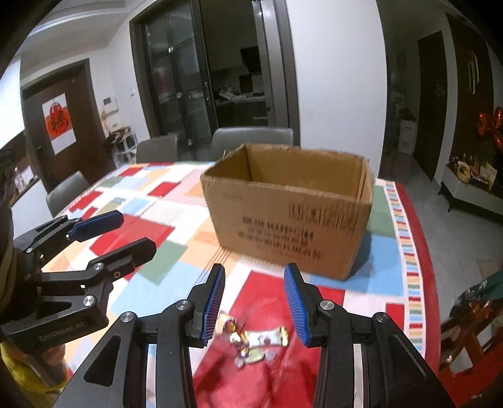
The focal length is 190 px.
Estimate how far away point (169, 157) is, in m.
0.850
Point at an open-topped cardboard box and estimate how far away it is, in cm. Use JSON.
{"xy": [290, 220], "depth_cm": 24.0}
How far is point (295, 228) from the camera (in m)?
0.244
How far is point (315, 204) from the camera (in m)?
0.207
